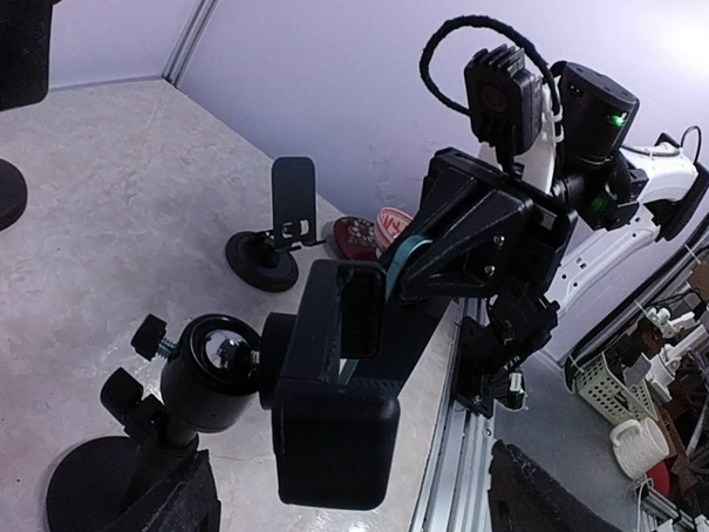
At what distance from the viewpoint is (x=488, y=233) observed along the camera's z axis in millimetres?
208

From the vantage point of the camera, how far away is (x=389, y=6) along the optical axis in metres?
0.605

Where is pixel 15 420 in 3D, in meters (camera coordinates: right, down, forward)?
(-0.230, 0.105, 0.201)

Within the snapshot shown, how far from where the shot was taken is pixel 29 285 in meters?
0.276

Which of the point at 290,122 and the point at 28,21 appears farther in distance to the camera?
the point at 290,122

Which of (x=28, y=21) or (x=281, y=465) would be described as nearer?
(x=281, y=465)

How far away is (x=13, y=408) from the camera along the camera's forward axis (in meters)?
0.205

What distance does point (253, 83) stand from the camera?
2.394ft

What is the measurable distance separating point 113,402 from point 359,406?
0.112m

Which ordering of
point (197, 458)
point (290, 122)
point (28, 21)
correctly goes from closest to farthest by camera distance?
point (197, 458) → point (28, 21) → point (290, 122)

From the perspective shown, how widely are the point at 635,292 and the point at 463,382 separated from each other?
1.421ft

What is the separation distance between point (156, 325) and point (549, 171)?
21.6cm

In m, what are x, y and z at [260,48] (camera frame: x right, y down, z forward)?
(-0.176, -0.411, 0.697)

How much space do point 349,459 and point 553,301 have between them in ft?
1.565

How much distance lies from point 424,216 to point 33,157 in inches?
17.57

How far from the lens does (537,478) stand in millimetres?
73

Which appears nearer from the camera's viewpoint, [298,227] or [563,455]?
[298,227]

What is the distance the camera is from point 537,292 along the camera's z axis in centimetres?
23.9

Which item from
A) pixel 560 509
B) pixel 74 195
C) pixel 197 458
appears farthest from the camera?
pixel 74 195

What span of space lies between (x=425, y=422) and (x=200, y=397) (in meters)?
0.388

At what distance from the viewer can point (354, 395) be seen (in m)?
0.076

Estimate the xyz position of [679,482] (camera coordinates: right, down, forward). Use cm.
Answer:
(230.5, 152.5, 201.0)

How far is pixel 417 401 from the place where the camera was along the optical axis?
1.514ft
